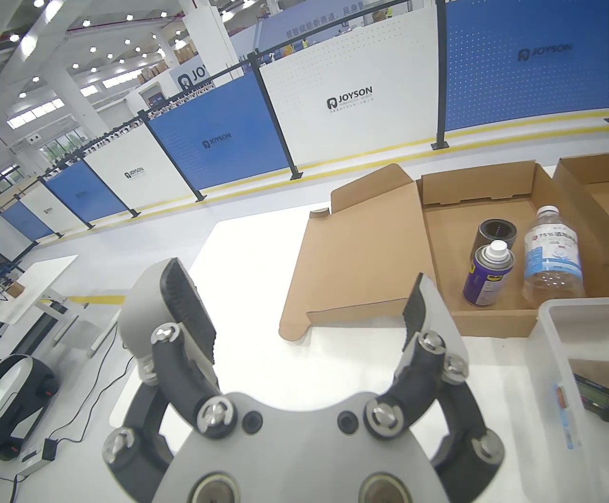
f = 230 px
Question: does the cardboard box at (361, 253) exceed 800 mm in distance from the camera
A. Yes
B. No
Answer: B.

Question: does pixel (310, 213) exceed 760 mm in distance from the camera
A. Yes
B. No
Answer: B.

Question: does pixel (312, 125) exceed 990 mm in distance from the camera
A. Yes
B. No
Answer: A.

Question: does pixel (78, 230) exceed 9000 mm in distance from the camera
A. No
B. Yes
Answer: A.

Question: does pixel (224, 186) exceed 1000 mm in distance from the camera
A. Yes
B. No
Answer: A.

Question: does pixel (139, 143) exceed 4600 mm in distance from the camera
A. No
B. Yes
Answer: A.

